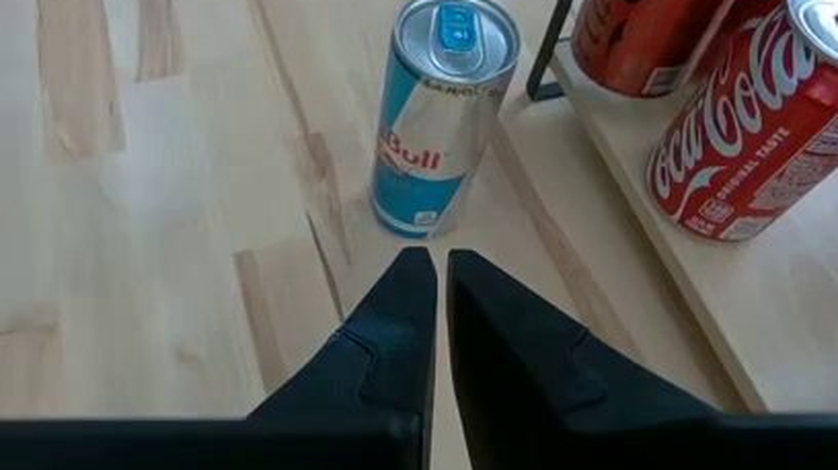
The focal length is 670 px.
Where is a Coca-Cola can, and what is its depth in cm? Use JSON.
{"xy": [812, 83], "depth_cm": 23.8}
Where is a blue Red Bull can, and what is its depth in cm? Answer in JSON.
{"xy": [450, 64], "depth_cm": 26.1}
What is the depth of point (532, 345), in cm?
7.1
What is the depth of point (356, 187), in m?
0.381
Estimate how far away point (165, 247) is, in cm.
35.0
